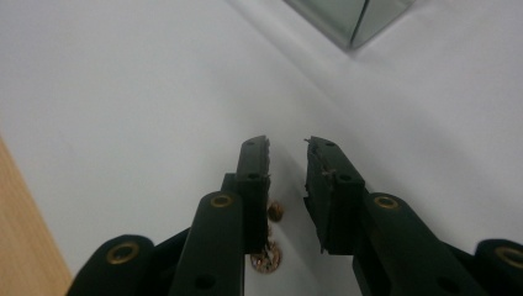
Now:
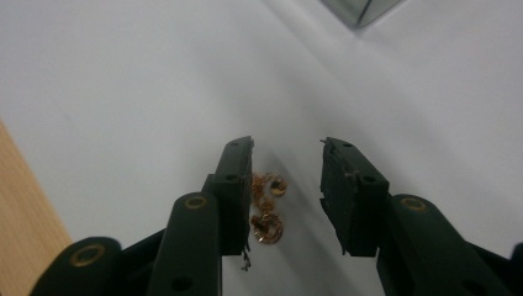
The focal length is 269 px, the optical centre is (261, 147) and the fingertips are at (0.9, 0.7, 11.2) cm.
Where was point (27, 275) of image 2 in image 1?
out of view
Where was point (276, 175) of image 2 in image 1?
[274, 200]
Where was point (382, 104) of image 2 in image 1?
[381, 122]
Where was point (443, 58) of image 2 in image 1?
[441, 75]
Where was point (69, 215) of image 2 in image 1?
[69, 245]
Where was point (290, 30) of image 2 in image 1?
[284, 55]
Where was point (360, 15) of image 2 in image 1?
[351, 37]
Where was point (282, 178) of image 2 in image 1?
[279, 204]
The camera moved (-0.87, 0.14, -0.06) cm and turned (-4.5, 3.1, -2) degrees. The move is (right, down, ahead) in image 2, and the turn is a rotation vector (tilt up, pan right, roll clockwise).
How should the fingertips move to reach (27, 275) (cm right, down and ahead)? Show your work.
Same point in image 1: out of view, so can't triangulate
Estimated depth ~ 12.9 cm
Right of the camera = (x - centre x) * depth / focal length = (27 - 261) * 12.9 / 269 = -11.2 cm
Down from the camera = (y - centre y) * depth / focal length = (275 - 147) * 12.9 / 269 = 6.1 cm
From the fingertips = (right, down, depth) - fingertips = (-11.2, 6.1, 12.9) - (0.9, 0.7, 11.2) = (-12.1, 5.4, 1.7) cm
If I closed now, would that point be between the fingertips? no
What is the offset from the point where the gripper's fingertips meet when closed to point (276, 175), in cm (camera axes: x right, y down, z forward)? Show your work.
Same point in image 1: (274, 200)
Lens distortion: small
Without the rotation = (274, 200) rotated by (4.5, -3.1, 2) degrees = (258, 178)
Parallax in x = 258 - 276 = -18 px
Pixels from centre = 258 - 261 = -3 px
Depth = (focal length * move right - pixels from centre * move ahead) / parallax = (269 * (-0.87) - (-3) * (-0.06)) / (-18) = (-234.03 - 0.18) / (-18) = -234.21 / (-18) = 13.0 cm
Right of the camera = (x - centre x) * depth / focal length = (276 - 261) * 13.0 / 269 = 0.7 cm
Down from the camera = (y - centre y) * depth / focal length = (175 - 147) * 13.0 / 269 = 1.4 cm
From the fingertips = (right, down, depth) - fingertips = (0.7, 1.4, 13.0) - (0.9, 0.7, 11.2) = (-0.2, 0.7, 1.8) cm
If I closed now, would that point be between the fingertips? maybe
